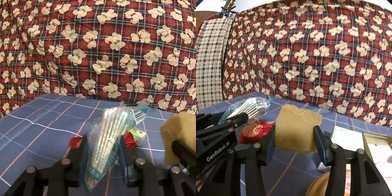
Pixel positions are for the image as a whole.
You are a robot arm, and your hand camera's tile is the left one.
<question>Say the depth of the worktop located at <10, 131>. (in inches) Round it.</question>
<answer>9</answer>
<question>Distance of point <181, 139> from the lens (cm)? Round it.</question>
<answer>10</answer>
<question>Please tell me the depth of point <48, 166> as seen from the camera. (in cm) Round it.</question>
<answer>17</answer>
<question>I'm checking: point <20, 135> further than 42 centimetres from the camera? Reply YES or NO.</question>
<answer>NO</answer>
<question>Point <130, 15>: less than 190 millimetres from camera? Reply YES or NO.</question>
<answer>NO</answer>
